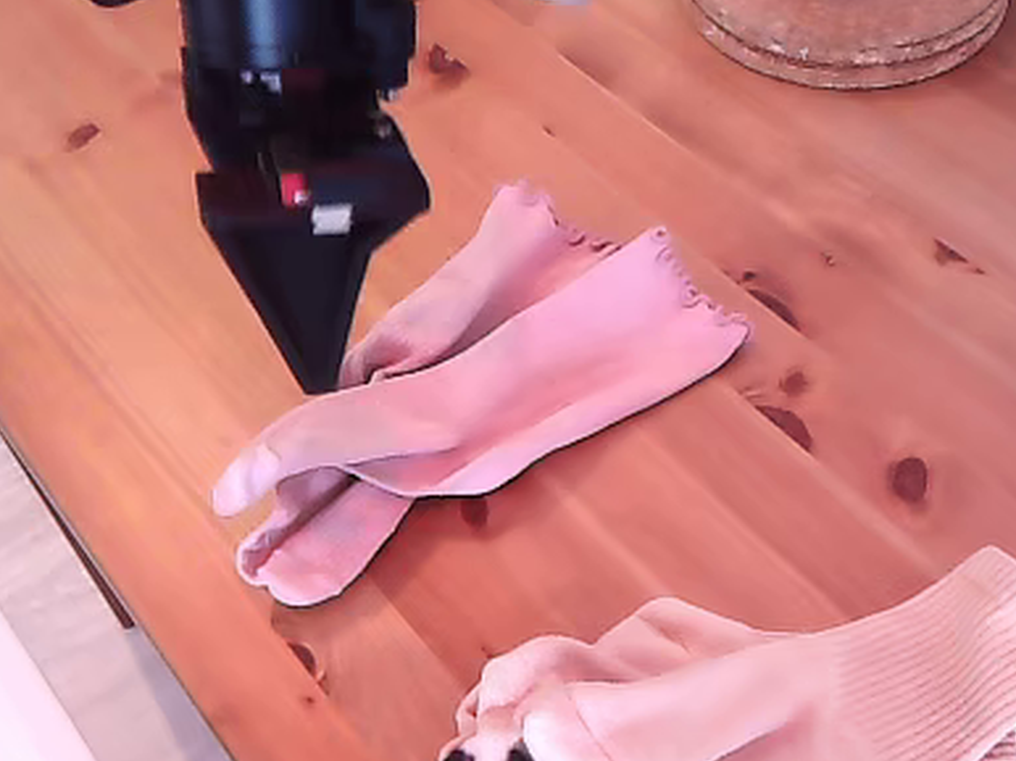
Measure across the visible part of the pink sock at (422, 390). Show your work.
Physical span ≈ 23.4 cm
Edges: (218, 511), (666, 246)
Span in pixels = √((666 - 218)² + (511 - 246)²) = 521 px
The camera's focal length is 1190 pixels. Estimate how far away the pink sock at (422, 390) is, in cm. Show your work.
Depth = focal length × physical span / span in pixels = 1190 × 23.4 / 521 = 53.4 cm
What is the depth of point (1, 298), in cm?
59.0
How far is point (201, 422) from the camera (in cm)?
54.1
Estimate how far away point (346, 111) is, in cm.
32.4
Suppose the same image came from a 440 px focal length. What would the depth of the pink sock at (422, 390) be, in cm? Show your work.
Depth = focal length × physical span / span in pixels = 440 × 23.4 / 521 = 19.8 cm
